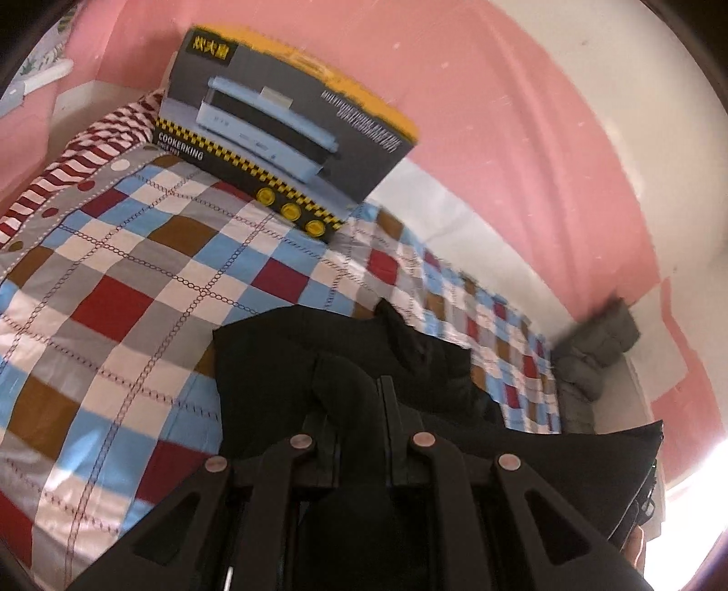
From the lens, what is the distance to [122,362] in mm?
198

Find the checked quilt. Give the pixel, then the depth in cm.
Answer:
(136, 273), 24.8 cm

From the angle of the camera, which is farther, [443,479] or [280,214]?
[280,214]

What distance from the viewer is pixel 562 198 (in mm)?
549

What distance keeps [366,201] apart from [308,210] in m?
0.217

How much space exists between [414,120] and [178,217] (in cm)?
49.6

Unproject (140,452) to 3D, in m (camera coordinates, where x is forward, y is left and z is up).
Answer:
(0.169, 0.197, -0.125)

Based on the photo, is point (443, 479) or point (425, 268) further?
point (425, 268)

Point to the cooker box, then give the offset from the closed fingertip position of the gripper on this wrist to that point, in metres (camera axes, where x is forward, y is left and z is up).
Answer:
(291, 123), offset (0.200, 0.100, 0.310)

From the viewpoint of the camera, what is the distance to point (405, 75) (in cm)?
41.5

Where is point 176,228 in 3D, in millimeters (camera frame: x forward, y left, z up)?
(311, 251, 115)

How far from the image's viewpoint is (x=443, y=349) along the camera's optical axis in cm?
45.6

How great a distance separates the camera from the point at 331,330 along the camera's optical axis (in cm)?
33.9

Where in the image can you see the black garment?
[291, 355]

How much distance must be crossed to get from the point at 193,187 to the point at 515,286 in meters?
0.879

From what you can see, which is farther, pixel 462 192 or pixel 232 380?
pixel 462 192

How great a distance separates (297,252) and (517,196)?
551 mm

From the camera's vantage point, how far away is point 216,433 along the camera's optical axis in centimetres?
23.1

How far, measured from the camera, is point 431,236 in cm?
70.1

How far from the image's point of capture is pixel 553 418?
0.747m
